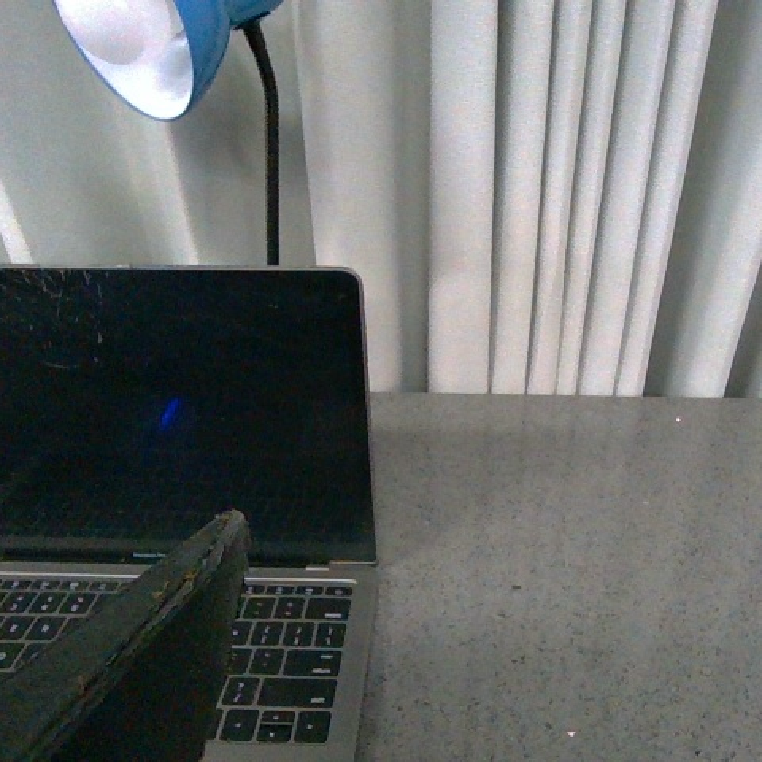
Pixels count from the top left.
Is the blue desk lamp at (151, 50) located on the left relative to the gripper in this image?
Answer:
Yes
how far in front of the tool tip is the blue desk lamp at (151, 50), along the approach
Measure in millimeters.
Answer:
Roughly 331 millimetres
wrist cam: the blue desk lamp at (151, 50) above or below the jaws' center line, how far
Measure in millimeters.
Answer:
58 millimetres up
